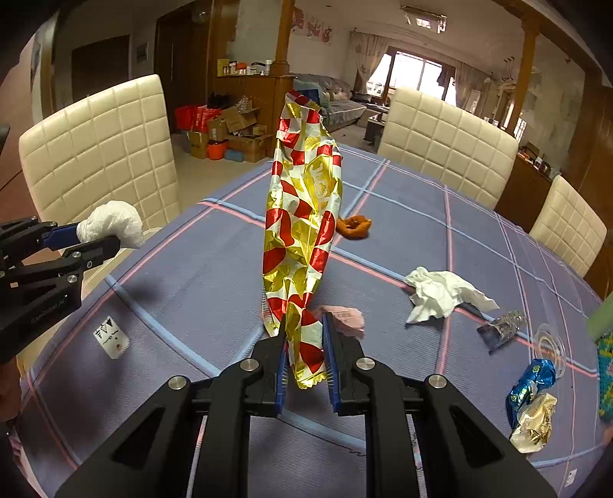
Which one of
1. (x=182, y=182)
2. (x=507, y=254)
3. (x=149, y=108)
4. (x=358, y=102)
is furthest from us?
(x=358, y=102)

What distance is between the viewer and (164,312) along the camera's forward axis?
0.584ft

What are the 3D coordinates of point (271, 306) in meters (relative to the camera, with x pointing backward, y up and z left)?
(-0.129, -0.026, 0.019)

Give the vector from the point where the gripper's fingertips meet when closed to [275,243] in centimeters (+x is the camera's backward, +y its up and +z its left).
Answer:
(-0.2, 4.6, 1.8)

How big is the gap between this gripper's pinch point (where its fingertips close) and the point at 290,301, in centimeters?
2.1

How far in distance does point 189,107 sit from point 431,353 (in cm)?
277.3

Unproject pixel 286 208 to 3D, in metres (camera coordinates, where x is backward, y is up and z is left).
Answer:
(-0.138, 0.031, 0.012)

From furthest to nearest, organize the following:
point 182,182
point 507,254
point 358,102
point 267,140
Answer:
1. point 358,102
2. point 267,140
3. point 182,182
4. point 507,254

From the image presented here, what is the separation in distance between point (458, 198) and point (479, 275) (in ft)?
0.800

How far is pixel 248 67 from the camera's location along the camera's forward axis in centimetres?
175.6

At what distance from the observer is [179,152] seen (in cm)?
227.5

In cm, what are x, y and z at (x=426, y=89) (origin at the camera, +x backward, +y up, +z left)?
(-392.0, 401.8, -282.0)

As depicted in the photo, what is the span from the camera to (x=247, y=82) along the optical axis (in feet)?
5.813

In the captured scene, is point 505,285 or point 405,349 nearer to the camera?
point 405,349

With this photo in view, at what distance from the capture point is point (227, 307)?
0.193 m

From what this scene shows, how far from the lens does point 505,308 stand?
22.7 cm

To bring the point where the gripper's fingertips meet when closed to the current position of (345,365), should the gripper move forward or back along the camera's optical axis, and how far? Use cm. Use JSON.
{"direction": "back", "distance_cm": 5.1}

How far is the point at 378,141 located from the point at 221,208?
10.306ft

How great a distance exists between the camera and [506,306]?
231mm

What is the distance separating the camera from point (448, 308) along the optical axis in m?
0.187

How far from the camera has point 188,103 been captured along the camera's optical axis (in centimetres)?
211.3

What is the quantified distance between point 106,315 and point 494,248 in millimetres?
555

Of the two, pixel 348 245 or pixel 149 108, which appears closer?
pixel 348 245

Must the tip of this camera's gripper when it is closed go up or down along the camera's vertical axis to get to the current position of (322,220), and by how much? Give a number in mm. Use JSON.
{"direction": "up", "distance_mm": 60}

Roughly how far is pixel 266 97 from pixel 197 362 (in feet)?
7.703

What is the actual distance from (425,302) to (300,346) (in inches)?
5.68

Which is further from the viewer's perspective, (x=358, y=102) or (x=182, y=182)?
(x=358, y=102)
